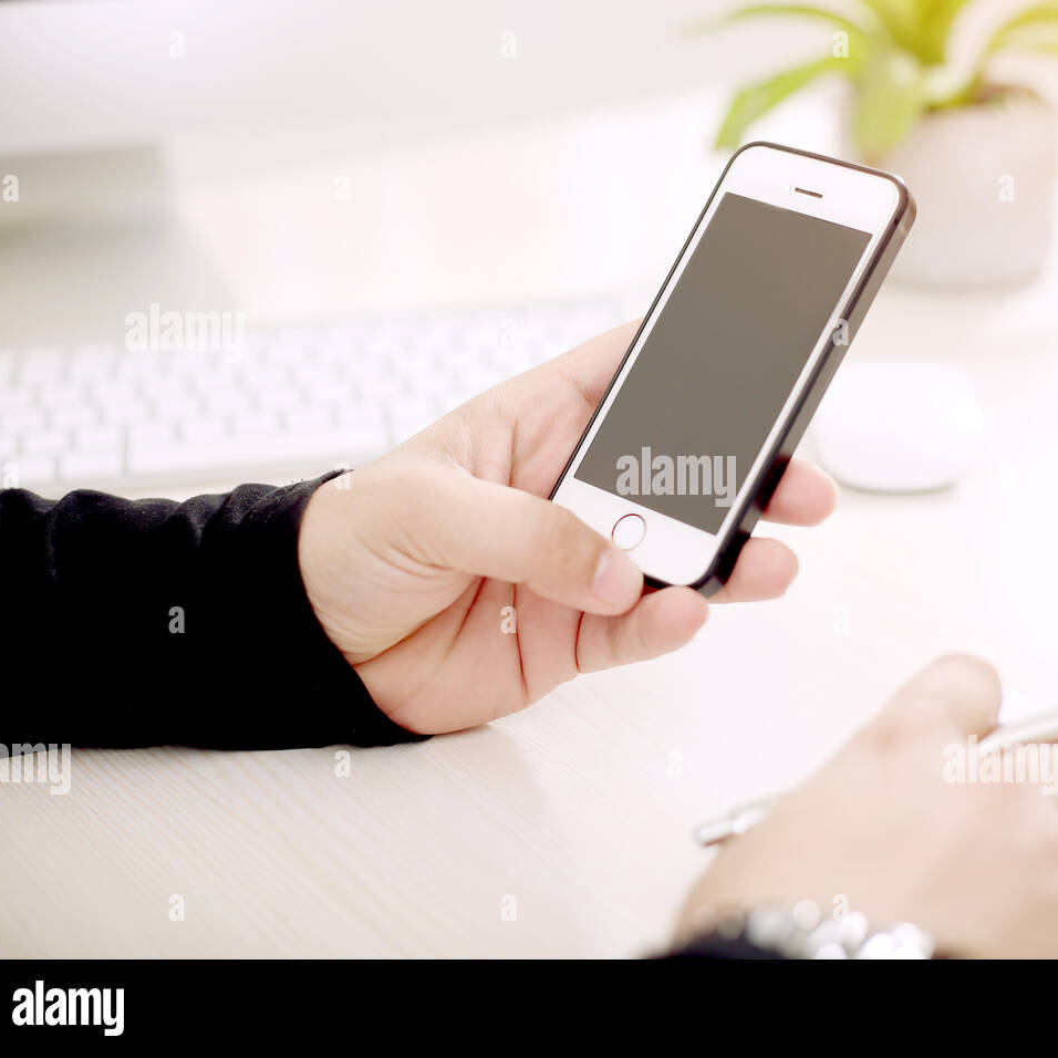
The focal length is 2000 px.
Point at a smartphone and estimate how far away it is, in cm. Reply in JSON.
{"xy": [733, 359], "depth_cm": 60.8}
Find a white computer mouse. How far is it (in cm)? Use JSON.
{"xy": [898, 425], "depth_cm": 70.6}
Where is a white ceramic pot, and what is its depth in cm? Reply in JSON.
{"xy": [978, 193], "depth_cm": 87.3}
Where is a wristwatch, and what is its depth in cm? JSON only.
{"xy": [821, 934], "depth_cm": 48.4}
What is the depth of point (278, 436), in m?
0.715
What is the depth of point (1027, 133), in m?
0.869
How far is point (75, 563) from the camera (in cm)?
59.9
